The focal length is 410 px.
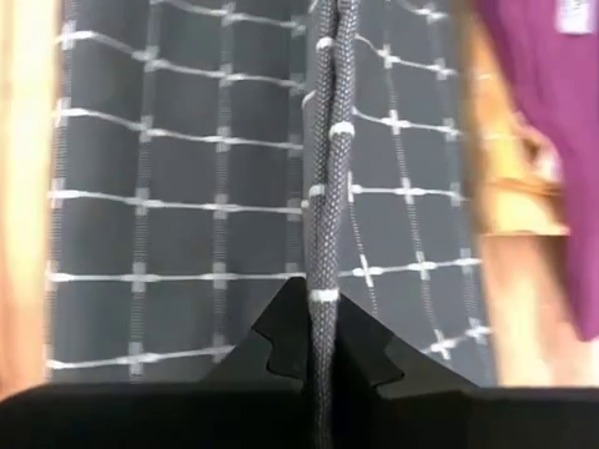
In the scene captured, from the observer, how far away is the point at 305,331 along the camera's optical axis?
75mm

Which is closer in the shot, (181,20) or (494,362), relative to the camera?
(181,20)

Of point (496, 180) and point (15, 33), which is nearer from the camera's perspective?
point (15, 33)

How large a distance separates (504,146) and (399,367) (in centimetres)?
18.4

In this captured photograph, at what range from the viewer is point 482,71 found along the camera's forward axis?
22.0cm

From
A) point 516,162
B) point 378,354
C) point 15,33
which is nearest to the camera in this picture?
point 378,354

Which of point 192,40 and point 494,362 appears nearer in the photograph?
point 192,40

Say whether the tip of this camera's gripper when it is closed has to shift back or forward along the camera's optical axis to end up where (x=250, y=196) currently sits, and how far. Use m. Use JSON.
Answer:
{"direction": "forward", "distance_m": 0.074}

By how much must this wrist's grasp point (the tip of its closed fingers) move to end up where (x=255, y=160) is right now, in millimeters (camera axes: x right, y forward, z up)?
(-24, 77, 49)

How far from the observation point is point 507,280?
0.766ft

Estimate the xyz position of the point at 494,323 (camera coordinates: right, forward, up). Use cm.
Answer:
(10.7, 22.8, -5.4)

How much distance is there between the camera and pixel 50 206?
6.26 inches

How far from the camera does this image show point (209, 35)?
185 mm

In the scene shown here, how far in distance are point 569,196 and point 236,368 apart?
0.223 m

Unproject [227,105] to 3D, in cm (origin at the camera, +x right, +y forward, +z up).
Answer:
(-3.3, 18.5, 5.5)

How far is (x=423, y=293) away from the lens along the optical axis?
20.5 cm

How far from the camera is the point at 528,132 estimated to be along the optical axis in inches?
8.48

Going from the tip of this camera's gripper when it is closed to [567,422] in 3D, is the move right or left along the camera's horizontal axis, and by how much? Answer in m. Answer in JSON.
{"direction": "right", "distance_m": 0.021}

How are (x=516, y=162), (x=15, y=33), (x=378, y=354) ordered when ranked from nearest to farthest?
(x=378, y=354) < (x=15, y=33) < (x=516, y=162)

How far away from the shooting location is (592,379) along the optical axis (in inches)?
9.81

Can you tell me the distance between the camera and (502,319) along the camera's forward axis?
23.0 cm

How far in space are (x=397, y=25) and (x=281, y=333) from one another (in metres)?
0.202

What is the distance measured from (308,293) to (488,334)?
0.174 m

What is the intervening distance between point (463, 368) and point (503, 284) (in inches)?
2.17

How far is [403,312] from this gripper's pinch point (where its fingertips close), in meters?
0.102

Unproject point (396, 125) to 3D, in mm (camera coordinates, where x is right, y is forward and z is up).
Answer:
(49, 213, 51)

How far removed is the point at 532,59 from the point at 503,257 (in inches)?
4.12
